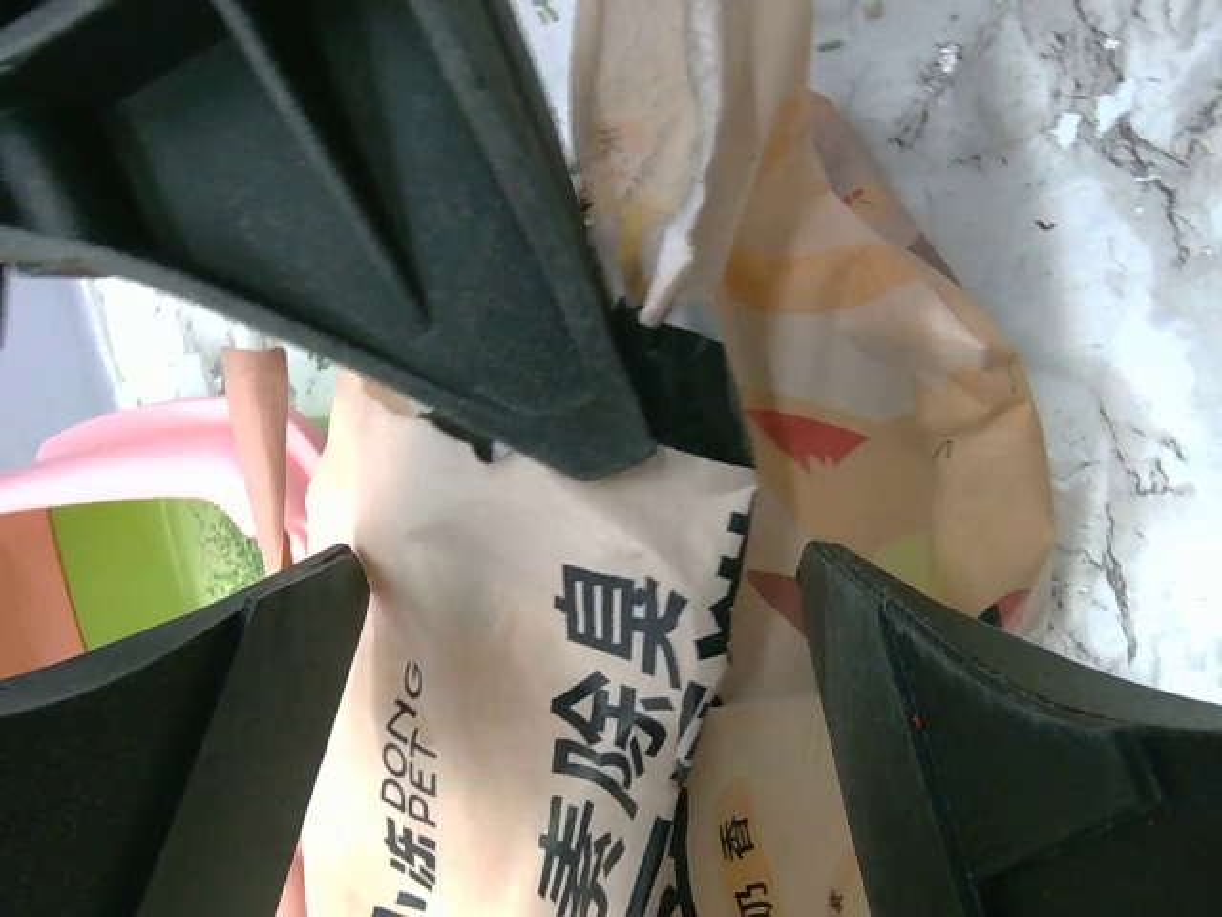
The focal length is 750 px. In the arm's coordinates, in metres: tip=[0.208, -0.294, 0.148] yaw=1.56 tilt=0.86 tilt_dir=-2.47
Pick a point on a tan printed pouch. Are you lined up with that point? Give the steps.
Tan printed pouch: at (554, 648)
Going straight down, the gripper lands at: (581, 561)
Error right in the picture: about 0.015 m (measured parallel to the ground, though from here the point appears left of the landing spot)
Error up in the picture: about -0.003 m
Picture right, in the arm's axes = (cos(yaw), sin(yaw)) = (cos(1.56), sin(1.56)) = (0.011, 1.000)
Picture up, in the arm's axes = (-sin(yaw), cos(yaw)) = (-1.000, 0.011)
Move = error right * picture right + error up * picture up = 0.015 * (0.011, 1.000) + (-0.003) * (-1.000, 0.011) = (0.003, 0.015) m
Goal = tip + move = (0.208, -0.294) + (0.003, 0.015) = (0.211, -0.279) m
Length of the move = sqrt(0.003^2 + 0.015^2) = 0.015 m
Lined up (within 0.02 m)? 0.015 < 0.02, so yes
